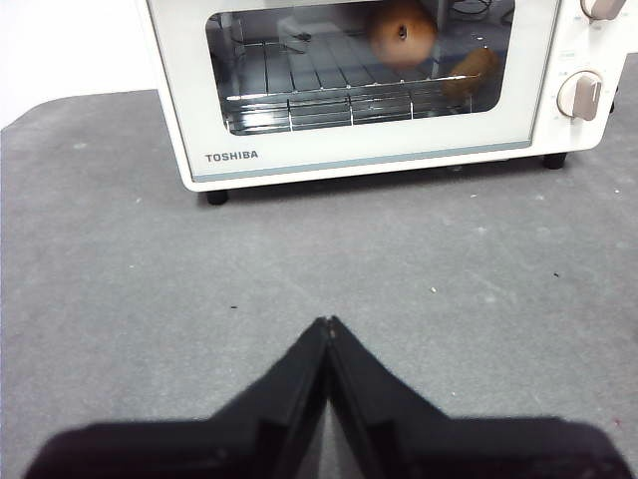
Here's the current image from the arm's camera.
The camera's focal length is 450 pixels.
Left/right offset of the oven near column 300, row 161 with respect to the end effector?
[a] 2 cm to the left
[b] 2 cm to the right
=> [a]
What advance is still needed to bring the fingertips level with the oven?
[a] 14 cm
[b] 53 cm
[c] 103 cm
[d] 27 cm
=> [d]
